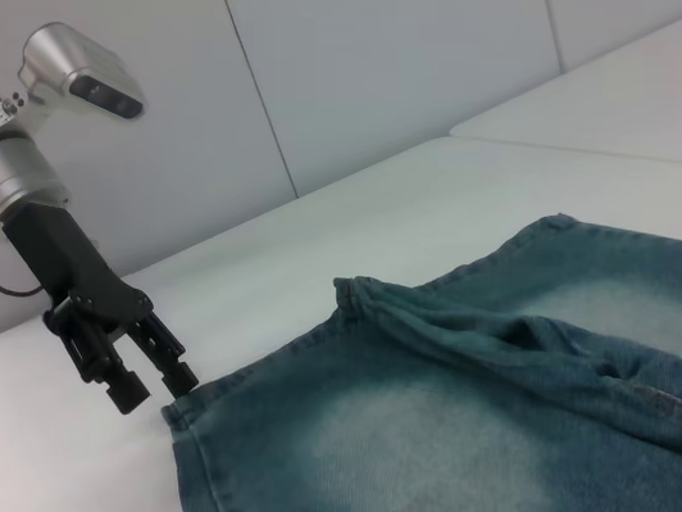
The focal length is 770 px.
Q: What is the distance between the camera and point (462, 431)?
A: Roughly 40.1 centimeters from the viewpoint.
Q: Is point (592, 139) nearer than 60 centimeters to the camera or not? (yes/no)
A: no
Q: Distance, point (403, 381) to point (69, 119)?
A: About 52.2 centimeters.
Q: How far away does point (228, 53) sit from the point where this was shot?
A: I'd estimate 85.3 centimeters.
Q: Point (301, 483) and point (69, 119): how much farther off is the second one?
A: Point (69, 119) is 40.6 centimeters farther back.
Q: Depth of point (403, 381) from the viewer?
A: It's 46.4 centimeters away.
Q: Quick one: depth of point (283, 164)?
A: It's roughly 91.3 centimeters from the lens.
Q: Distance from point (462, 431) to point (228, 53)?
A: roughly 58.0 centimeters
